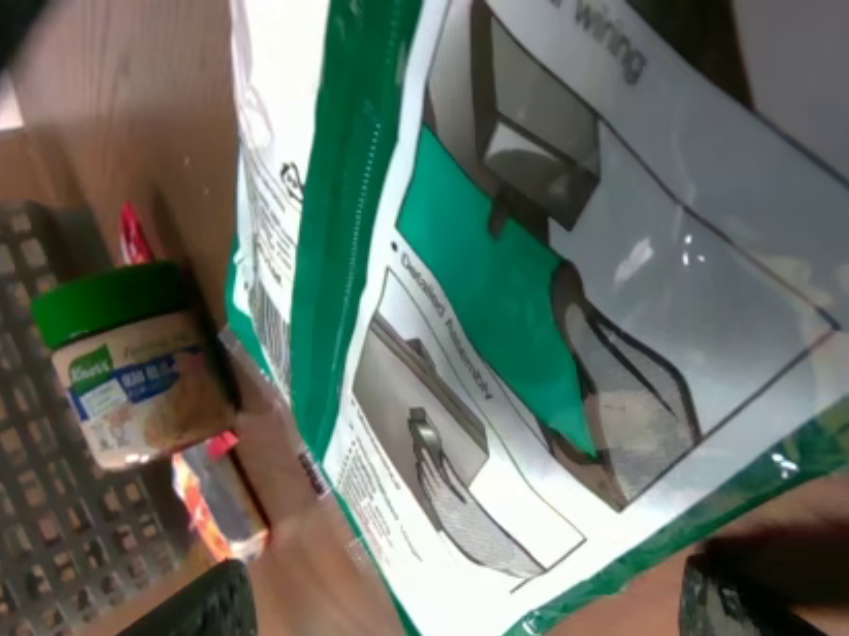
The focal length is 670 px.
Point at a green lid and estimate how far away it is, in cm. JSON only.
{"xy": [127, 296], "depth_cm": 28.7}
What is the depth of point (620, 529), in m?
0.10
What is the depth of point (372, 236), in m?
0.13
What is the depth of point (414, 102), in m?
0.10
